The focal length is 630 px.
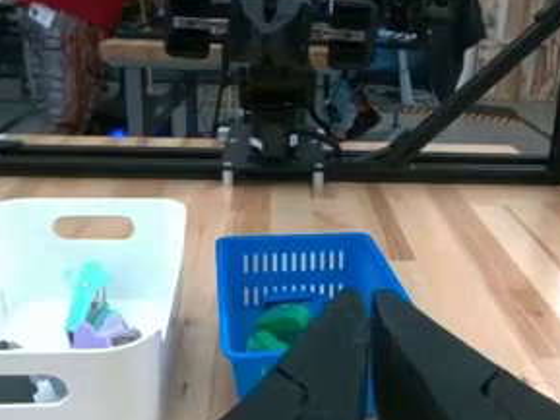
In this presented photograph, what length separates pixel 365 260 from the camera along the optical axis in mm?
454

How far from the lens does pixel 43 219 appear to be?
45.6cm

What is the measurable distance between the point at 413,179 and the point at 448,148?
12.7 centimetres

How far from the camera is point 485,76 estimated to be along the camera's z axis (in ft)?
2.34

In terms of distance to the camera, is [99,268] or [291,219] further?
[291,219]

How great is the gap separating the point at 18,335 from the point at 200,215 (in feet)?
0.83

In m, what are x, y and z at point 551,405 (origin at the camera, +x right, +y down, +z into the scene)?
(0.029, 0.021, 0.065)

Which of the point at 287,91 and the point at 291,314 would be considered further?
the point at 287,91

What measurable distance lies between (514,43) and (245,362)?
0.55 m

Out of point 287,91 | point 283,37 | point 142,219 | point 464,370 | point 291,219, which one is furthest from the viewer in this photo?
point 287,91

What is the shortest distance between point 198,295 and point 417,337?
1.387ft

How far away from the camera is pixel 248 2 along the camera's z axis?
0.55 meters

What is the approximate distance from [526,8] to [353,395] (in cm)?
480.2

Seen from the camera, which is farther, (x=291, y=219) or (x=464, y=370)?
(x=291, y=219)

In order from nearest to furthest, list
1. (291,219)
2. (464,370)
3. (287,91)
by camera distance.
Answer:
1. (464,370)
2. (291,219)
3. (287,91)

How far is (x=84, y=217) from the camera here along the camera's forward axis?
0.47 m

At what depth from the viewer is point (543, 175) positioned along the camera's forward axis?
763 mm

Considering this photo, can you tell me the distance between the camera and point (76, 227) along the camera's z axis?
46.9cm

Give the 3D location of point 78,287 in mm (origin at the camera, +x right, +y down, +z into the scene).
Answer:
(-133, 51, 421)

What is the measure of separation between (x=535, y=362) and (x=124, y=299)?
0.30 metres

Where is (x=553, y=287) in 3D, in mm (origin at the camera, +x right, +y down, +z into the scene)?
(229, 65, 513)

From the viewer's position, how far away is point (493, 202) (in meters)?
0.70

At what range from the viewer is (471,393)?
2.66 inches
